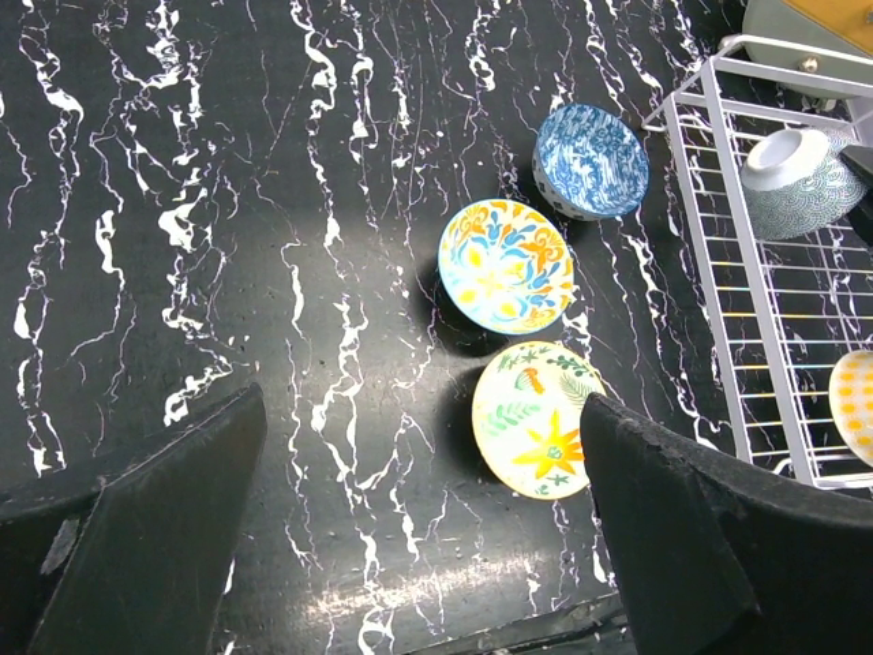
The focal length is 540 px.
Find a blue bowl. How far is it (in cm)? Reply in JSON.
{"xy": [589, 157], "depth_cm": 54.6}
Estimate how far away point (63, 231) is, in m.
0.408
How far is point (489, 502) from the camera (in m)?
0.446
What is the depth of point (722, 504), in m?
0.081
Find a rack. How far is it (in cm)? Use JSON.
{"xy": [789, 303], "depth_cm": 59.7}
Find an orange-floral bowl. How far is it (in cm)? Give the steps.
Location: (505, 259)
Opposite edges: (455, 215), (557, 318)
Apparent span = sqrt((557 - 455)^2 + (318 - 215)^2) = 145 px
True span ≈ 12.1 cm
Depth = focal length * true span / apparent span = 540 * 12.1 / 145 = 45.1 cm
